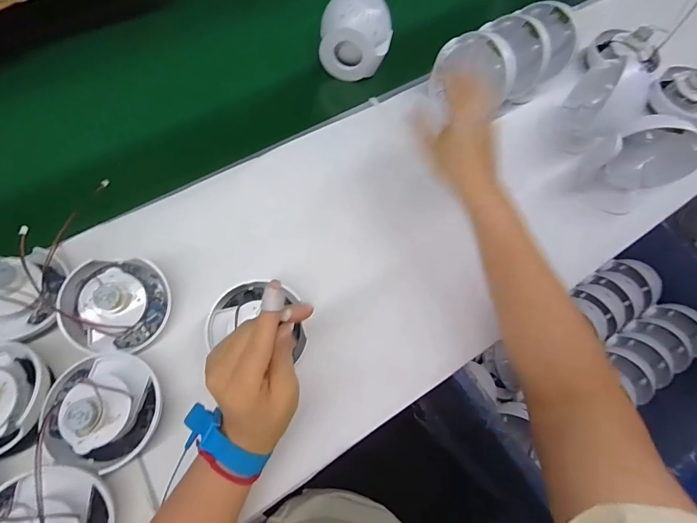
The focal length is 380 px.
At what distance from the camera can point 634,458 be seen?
306 mm

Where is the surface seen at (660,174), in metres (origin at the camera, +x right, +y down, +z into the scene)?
(0.426, -0.120, 0.538)

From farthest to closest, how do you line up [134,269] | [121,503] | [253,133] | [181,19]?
[181,19] > [253,133] > [134,269] > [121,503]

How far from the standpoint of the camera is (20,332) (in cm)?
38.0

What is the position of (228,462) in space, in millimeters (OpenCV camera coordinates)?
(-97, 160, 305)

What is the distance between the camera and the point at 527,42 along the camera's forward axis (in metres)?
0.540

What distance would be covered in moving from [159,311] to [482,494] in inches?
22.38

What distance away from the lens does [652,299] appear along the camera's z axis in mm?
792

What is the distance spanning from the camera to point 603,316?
76.3 centimetres

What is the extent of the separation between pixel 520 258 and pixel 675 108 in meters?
0.458

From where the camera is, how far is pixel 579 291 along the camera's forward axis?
2.602 feet

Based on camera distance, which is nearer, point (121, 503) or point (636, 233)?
point (121, 503)

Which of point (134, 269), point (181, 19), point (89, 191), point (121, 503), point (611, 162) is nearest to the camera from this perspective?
point (121, 503)

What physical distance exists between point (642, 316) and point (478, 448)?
0.465 meters

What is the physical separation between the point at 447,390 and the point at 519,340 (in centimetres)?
31.6

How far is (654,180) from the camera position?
546 mm

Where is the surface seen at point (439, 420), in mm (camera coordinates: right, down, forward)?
(156, 275, 680)

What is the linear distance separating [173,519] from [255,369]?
16.2 centimetres

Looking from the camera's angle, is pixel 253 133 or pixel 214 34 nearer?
pixel 253 133

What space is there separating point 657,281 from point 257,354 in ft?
2.783

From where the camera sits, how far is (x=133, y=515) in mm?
360

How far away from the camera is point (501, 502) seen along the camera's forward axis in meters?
0.608

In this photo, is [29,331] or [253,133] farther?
[253,133]
